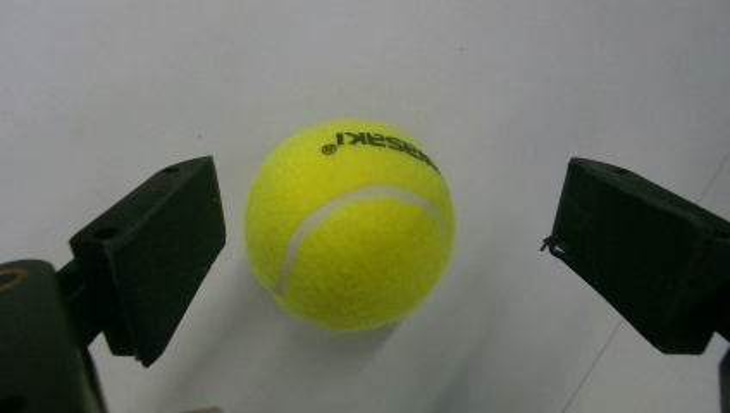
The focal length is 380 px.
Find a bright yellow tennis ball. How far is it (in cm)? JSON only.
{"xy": [350, 226], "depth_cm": 9.1}
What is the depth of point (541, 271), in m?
0.167
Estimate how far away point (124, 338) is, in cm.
6.6
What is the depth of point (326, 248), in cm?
9.2
